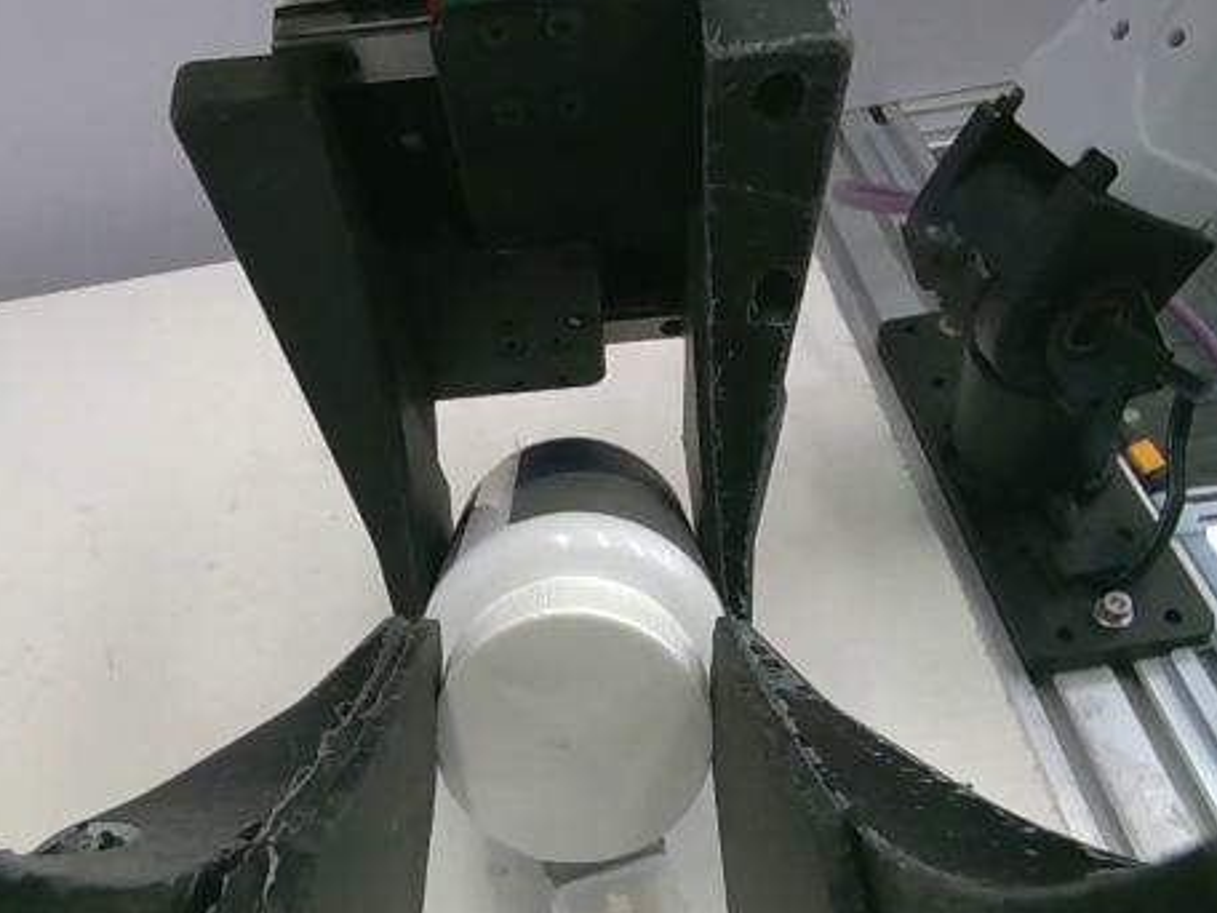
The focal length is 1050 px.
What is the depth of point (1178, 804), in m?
0.340
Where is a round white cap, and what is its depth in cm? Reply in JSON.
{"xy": [572, 698], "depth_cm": 14.2}
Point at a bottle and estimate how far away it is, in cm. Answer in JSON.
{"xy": [572, 604], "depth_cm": 14.0}
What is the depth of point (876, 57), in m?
0.624
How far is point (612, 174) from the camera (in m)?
0.180
